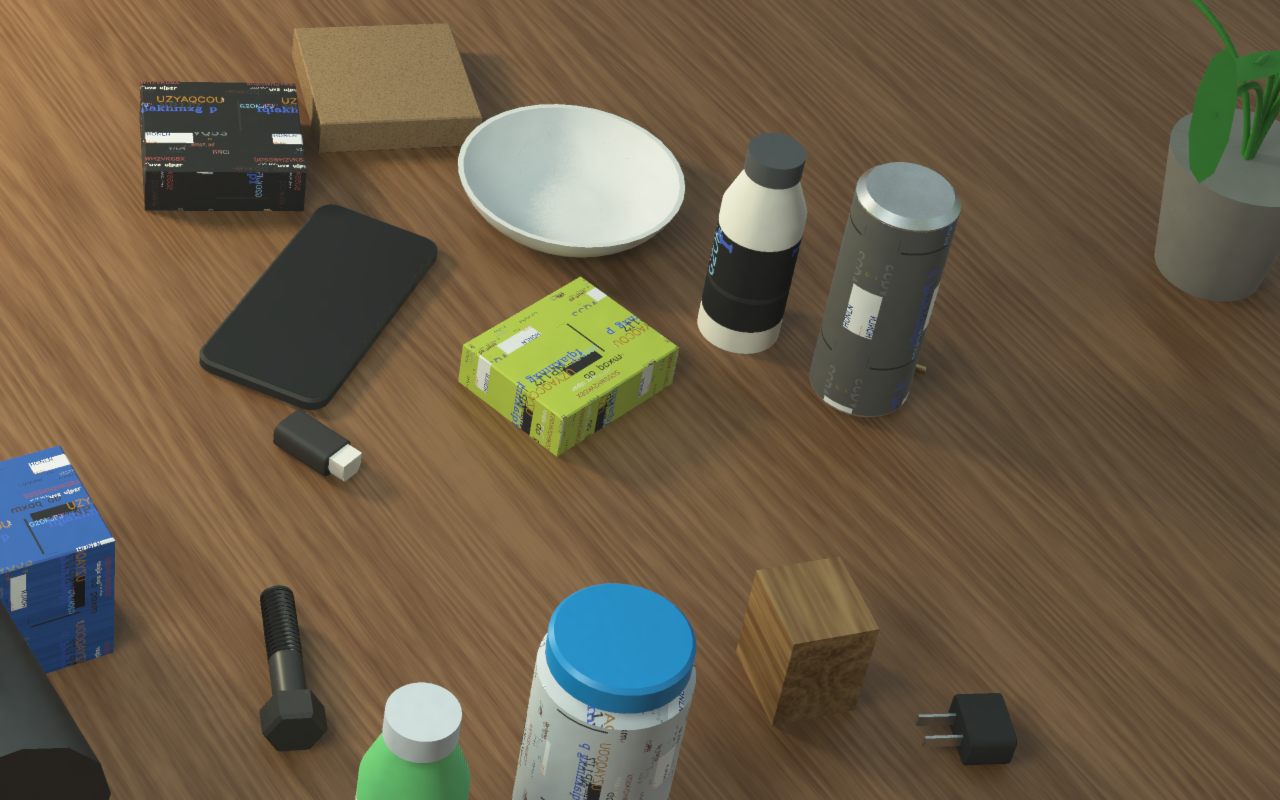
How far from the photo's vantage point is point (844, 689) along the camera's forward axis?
1.230 meters

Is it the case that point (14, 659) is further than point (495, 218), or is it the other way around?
point (495, 218)

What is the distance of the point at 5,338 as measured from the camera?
1.346m

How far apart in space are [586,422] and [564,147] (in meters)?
0.227

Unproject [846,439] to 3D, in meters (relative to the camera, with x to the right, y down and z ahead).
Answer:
(0.107, 0.020, 1.381)

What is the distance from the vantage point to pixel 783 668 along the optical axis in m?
1.208

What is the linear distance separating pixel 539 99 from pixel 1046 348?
0.332 meters

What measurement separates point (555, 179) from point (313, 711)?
1.420ft

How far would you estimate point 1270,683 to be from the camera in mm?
1296

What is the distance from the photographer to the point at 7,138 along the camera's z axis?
146.2 cm

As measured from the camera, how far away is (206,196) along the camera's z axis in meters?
1.434

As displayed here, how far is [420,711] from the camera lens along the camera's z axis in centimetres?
104.0

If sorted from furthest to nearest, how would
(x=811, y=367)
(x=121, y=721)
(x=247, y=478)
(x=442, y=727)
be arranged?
1. (x=811, y=367)
2. (x=247, y=478)
3. (x=121, y=721)
4. (x=442, y=727)

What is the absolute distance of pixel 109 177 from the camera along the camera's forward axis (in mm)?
1450

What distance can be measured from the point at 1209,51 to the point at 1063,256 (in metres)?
0.256

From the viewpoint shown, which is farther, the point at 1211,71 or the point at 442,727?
the point at 1211,71

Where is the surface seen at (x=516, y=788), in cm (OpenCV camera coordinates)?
(-5.3, 16.5, 113.6)

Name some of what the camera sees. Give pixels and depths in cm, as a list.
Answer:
- can (884, 288): 133.1 cm
- bolt (291, 696): 117.0 cm
